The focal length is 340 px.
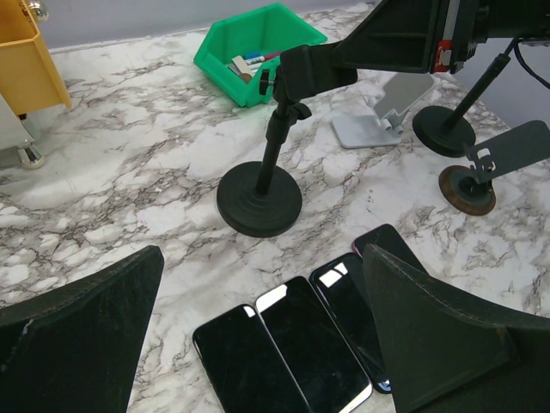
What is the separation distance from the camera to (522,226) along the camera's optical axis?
0.517 metres

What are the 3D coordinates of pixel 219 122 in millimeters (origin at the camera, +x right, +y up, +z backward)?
(-88, 134, -511)

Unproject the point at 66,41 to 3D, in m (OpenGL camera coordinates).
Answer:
(-0.343, 0.274, -0.540)

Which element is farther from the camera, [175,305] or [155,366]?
[175,305]

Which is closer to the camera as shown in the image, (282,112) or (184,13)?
(282,112)

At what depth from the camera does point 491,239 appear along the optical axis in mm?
491

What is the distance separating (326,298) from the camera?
0.387 m

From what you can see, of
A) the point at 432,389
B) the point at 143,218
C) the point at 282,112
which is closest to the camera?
the point at 432,389

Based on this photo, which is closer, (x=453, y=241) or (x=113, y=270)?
(x=113, y=270)

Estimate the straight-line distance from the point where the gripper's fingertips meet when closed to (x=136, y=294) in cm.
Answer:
5.4

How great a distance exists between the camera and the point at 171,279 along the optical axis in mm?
375

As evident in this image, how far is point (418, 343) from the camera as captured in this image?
9.2 centimetres

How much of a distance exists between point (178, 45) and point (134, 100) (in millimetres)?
158

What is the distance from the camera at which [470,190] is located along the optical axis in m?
0.518

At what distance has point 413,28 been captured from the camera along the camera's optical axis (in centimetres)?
23.1

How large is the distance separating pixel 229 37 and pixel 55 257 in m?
0.410

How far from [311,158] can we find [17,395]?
18.35 inches

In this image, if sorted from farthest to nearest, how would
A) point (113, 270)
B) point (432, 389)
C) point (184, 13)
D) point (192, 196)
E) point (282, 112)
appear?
1. point (184, 13)
2. point (192, 196)
3. point (282, 112)
4. point (113, 270)
5. point (432, 389)

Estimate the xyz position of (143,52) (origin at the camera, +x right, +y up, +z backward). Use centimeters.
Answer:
(-22.6, 26.6, -56.3)

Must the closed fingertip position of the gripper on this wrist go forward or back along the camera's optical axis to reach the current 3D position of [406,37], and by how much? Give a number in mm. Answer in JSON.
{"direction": "forward", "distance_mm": 86}

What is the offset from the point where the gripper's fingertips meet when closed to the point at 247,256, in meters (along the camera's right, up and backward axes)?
(-0.030, -0.037, -0.257)

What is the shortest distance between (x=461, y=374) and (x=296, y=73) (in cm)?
22.9

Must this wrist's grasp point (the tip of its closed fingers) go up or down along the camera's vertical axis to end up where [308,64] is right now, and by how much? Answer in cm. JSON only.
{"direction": "up", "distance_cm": 12.9}

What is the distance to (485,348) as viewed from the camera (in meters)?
0.063

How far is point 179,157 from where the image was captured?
0.464 metres

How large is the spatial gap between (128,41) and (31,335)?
62.9 cm

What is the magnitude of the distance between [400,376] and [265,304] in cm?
27.5
